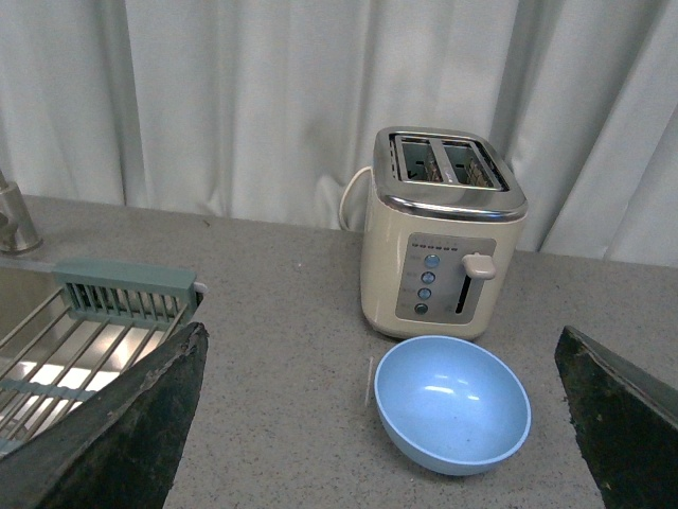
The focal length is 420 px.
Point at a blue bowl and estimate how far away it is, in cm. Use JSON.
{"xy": [452, 401], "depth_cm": 42.0}
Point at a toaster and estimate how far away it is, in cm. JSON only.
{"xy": [442, 227], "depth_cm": 39.7}
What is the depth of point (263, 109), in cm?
60.9
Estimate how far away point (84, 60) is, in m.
0.581
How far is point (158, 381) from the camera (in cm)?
7.6
